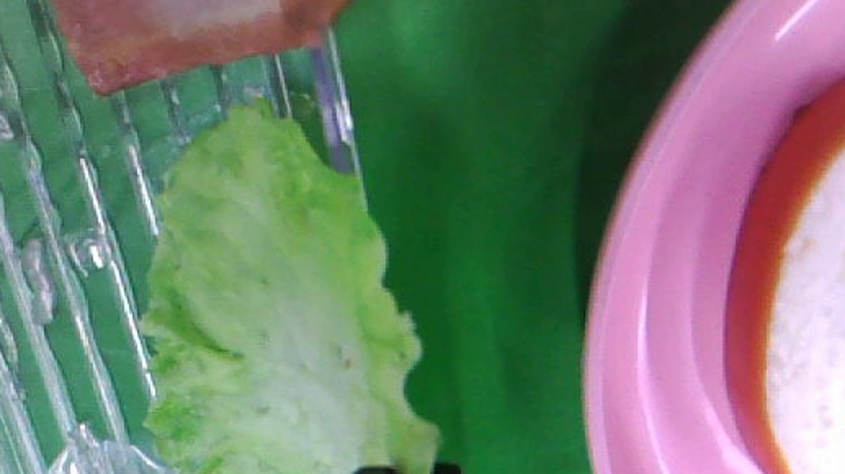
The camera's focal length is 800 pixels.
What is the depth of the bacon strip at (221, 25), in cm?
15.7
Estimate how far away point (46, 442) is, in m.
0.193
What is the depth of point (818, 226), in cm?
15.1
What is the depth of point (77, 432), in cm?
19.1
